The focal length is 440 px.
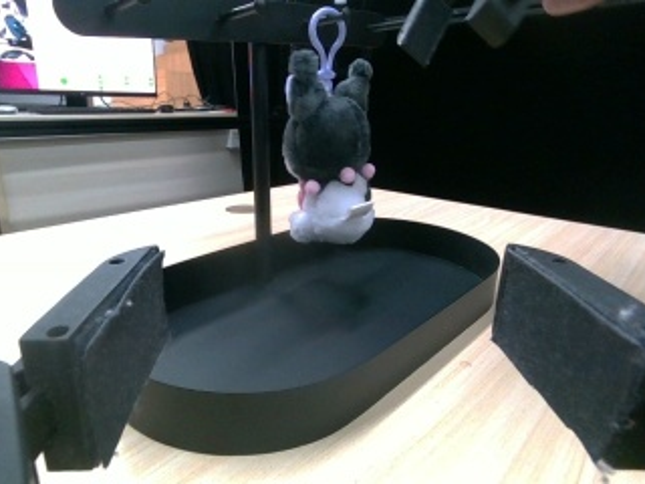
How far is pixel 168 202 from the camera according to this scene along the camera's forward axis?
4.829ft

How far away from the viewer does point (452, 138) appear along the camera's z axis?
0.91m

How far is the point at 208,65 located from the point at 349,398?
5.827 ft

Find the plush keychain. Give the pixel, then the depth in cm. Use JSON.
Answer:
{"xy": [329, 152], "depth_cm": 28.5}

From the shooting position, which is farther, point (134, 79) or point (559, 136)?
point (134, 79)

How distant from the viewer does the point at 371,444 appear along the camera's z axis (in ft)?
0.60

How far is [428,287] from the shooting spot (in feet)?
1.11

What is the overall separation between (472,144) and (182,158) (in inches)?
38.20

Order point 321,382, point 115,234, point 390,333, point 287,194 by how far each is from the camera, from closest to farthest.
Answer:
point 321,382 → point 390,333 → point 115,234 → point 287,194

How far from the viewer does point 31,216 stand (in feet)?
3.98

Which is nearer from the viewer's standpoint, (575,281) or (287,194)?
(575,281)

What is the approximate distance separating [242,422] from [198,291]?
0.15 meters

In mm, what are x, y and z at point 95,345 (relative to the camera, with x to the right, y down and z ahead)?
(-34, 16, 63)

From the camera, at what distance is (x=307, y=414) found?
0.18m

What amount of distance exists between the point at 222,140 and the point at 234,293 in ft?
4.35

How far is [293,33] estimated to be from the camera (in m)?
0.29

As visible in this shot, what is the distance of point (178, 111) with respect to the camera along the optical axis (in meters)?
1.55

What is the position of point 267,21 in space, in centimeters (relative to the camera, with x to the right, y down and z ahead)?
(-3.6, -14.3, 28.1)

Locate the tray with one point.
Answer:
[426, 313]
